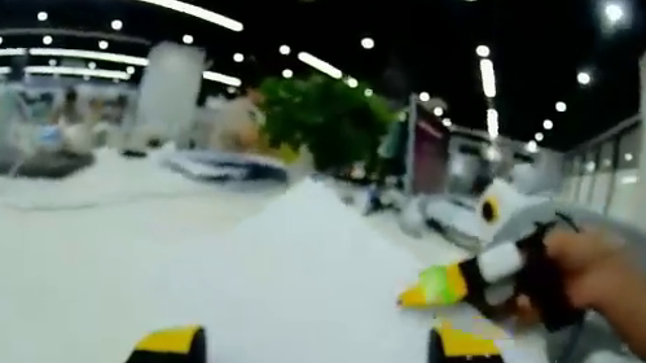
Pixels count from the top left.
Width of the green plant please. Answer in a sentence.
Side to side, the width of the green plant is about 27.1 cm.
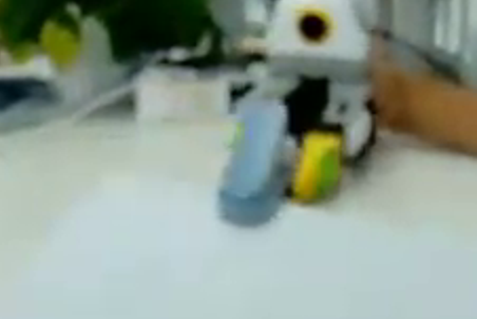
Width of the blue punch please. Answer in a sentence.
Side to side, the width of the blue punch is about 2.8 cm.
